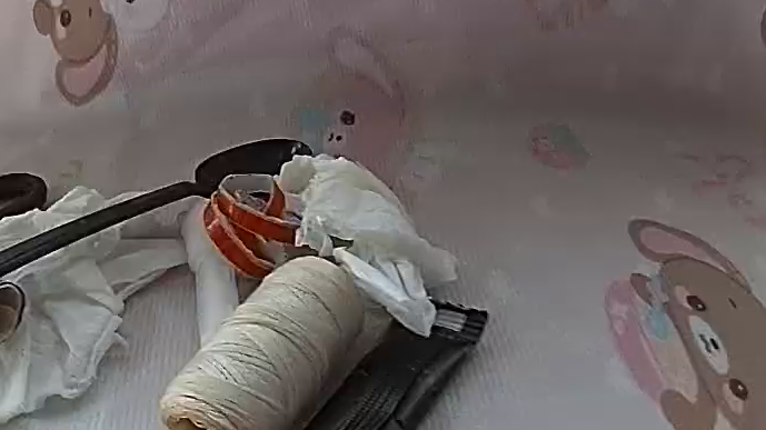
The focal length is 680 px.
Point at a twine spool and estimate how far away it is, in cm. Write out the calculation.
Location: (257, 378)
Opposite edges: (216, 331), (309, 413)
Apparent size = √((309 - 216)² + (413 - 331)²) = 124 px
Real size ≈ 2.4 cm
Distance = focal length × real size / apparent size = 680 × 2.4 / 124 = 13.2 cm
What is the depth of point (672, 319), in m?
0.165
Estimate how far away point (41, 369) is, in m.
0.146
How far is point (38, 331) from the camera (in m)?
0.150
